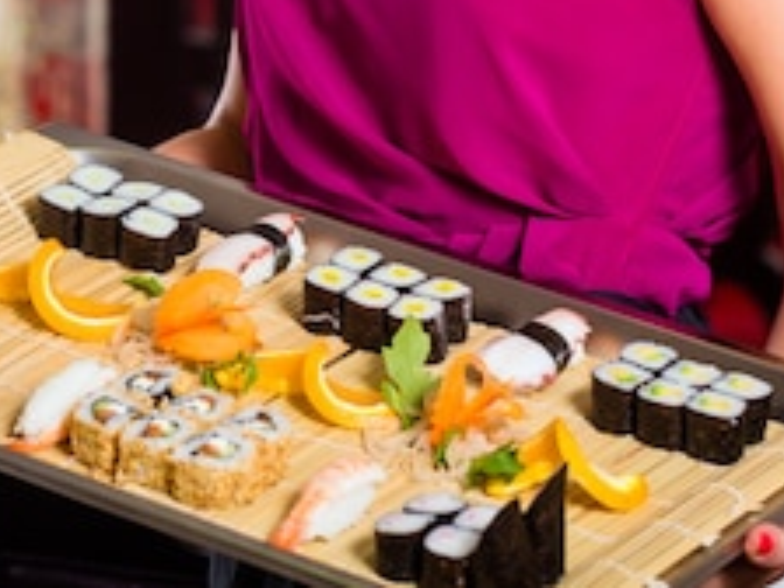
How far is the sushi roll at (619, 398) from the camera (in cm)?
211.7
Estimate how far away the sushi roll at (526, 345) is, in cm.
215.2
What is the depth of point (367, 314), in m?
2.163
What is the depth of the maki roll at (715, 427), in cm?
208.5
